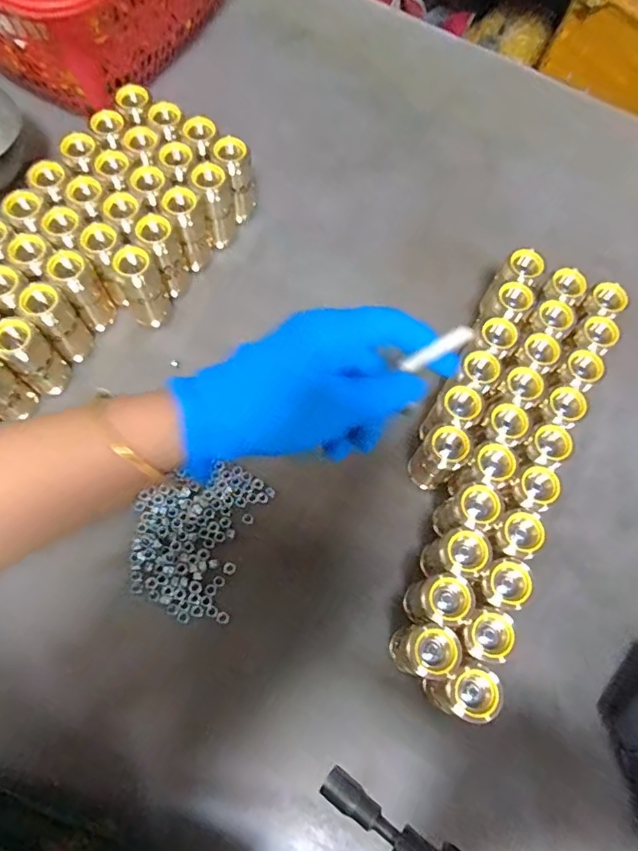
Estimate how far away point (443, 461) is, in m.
0.350
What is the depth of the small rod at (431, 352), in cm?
27.2
